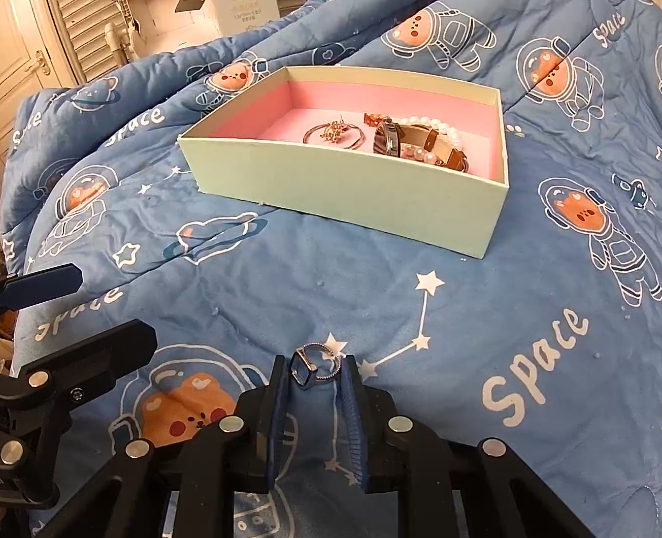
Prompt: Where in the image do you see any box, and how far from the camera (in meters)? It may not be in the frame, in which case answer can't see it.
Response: (344, 185), 0.16 meters

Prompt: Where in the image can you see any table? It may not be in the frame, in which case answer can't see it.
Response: can't see it

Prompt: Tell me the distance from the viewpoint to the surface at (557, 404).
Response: I'd say 0.10 meters.

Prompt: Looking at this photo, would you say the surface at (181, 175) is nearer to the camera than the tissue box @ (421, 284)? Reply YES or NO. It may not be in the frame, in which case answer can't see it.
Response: can't see it

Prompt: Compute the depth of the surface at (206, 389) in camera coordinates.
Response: 0.12 meters or so.

